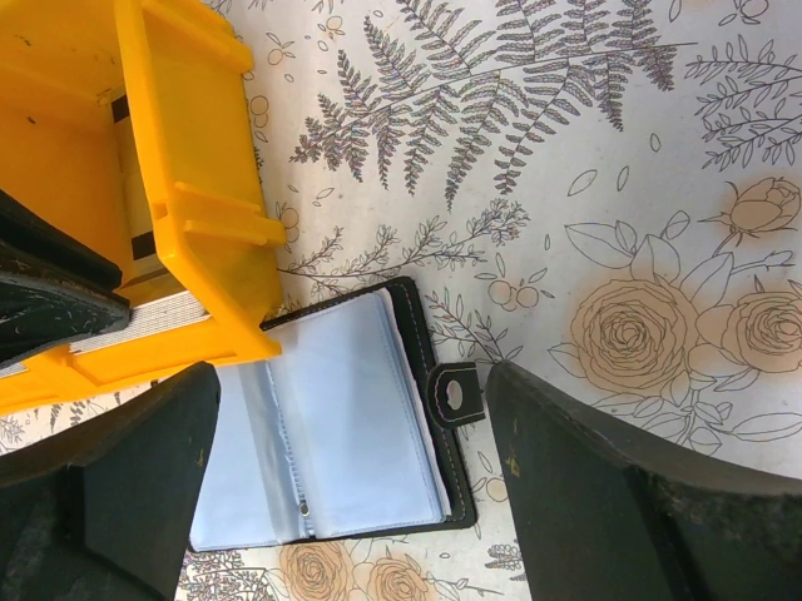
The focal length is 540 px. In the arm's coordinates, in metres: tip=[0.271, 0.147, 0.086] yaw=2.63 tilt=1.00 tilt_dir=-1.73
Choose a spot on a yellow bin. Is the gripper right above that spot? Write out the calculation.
Yellow bin: at (11, 90)
Where the gripper would land: (449, 356)
Error right in the picture ≈ -0.204 m
Error up in the picture ≈ 0.131 m
Picture right, in the arm's axes = (cos(yaw), sin(yaw)) = (cos(2.63), sin(2.63)) = (-0.872, 0.490)
Picture up, in the arm's axes = (-sin(yaw), cos(yaw)) = (-0.490, -0.872)
Move = error right × picture right + error up × picture up = -0.204 × (-0.872, 0.490) + 0.131 × (-0.490, -0.872) = (0.114, -0.214) m
Target = tip + move = (0.271, 0.147) + (0.114, -0.214) = (0.385, -0.067) m
Distance to move = √(0.114² + (-0.214)²) = 0.242 m
Lined up (within 0.02 m)? 0.242 ≥ 0.02, so no
